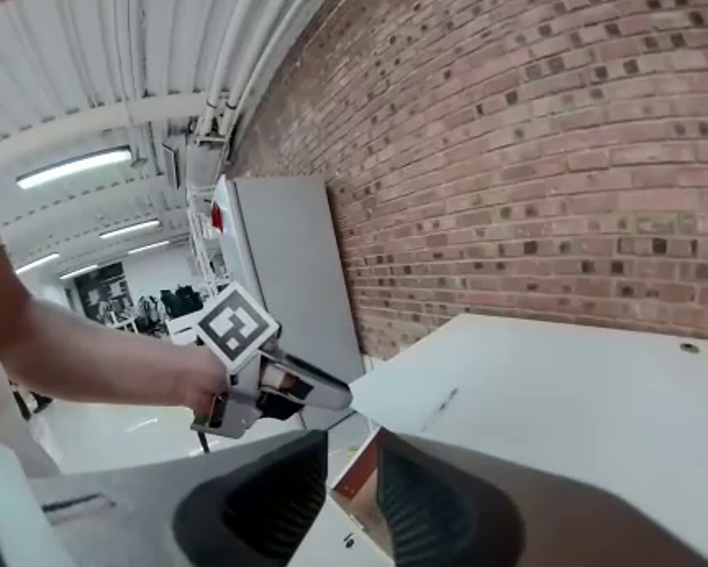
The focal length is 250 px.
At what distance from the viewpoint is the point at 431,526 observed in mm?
57

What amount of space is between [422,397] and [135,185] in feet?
15.88

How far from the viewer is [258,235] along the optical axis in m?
1.16

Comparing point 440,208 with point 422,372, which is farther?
point 440,208

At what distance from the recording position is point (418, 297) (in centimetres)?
112.8

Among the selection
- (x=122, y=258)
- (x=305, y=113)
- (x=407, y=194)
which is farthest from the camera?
(x=122, y=258)

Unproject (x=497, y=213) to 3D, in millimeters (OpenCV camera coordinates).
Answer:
(478, -240, 760)

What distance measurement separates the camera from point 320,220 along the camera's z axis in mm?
1370

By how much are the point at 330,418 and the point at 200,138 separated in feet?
9.62

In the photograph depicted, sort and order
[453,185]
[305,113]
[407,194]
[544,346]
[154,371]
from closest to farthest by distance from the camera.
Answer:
1. [154,371]
2. [544,346]
3. [453,185]
4. [407,194]
5. [305,113]

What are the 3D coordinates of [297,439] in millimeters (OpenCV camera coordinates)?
(-24, 66, 90)

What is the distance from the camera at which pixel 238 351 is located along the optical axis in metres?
0.21

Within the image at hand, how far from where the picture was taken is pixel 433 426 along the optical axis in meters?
0.39

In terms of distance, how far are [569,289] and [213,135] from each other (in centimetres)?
310.5

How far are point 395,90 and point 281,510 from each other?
1.26 metres

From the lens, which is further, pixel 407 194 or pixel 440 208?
pixel 407 194

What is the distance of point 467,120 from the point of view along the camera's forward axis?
2.439 feet

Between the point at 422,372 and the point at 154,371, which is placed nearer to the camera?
the point at 154,371

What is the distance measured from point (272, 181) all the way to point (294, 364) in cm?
117.1

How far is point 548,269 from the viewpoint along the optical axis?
664mm

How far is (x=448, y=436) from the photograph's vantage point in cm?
36.2

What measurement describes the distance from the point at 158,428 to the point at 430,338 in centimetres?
236.7

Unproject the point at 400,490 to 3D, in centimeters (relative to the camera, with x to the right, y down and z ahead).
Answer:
(1.9, 8.1, 7.7)
